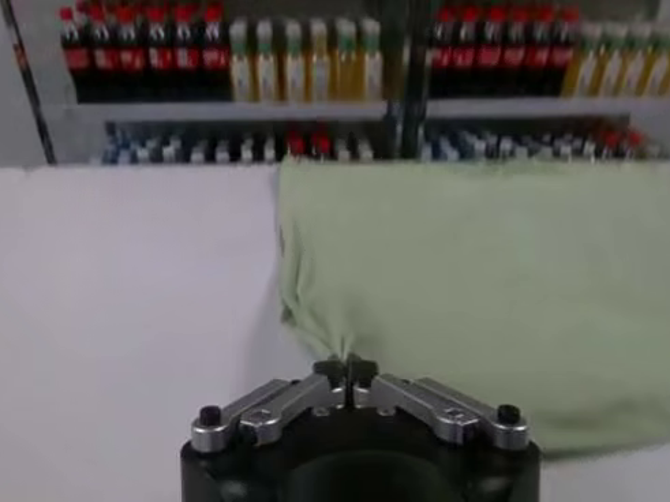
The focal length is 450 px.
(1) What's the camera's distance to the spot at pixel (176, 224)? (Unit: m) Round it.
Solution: around 0.46 m
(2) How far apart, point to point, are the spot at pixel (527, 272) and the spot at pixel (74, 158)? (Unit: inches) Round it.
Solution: around 50 in
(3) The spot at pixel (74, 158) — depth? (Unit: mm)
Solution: around 1251 mm
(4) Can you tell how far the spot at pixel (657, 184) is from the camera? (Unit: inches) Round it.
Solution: around 24 in
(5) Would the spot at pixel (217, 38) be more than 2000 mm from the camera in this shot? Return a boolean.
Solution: false
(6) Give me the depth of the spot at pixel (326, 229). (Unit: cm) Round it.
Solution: around 47 cm
